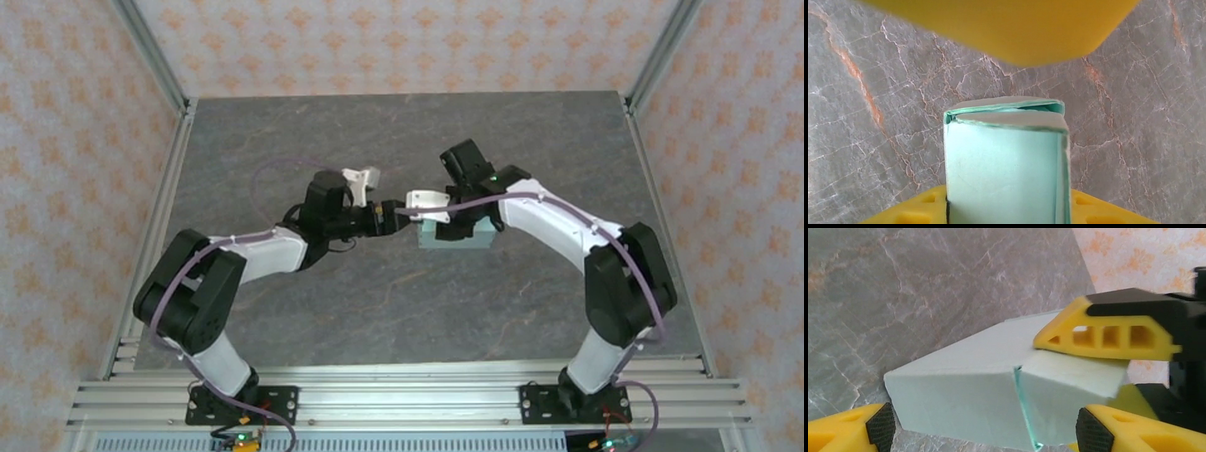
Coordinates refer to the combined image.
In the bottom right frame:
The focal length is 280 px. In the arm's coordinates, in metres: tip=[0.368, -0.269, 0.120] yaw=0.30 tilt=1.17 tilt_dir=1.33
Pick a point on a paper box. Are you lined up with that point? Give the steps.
Paper box: at (964, 391)
Spot straight below the gripper: (844, 430)
Offset right in the picture ≈ 0.025 m
Offset up in the picture ≈ 0.017 m
Picture right, in the arm's axes = (cos(yaw), sin(yaw)) = (cos(0.30), sin(0.30)) = (0.955, 0.296)
Picture up, in the arm's axes = (-sin(yaw), cos(yaw)) = (-0.296, 0.955)
Move = offset right × picture right + offset up × picture up = 0.025 × (0.955, 0.296) + 0.017 × (-0.296, 0.955) = (0.019, 0.024) m
Goal = tip + move = (0.368, -0.269) + (0.019, 0.024) = (0.387, -0.245) m
Length of the move = √(0.019² + 0.024²) = 0.031 m
Lined up (within 0.02 m)? 0.031 ≥ 0.02, so no
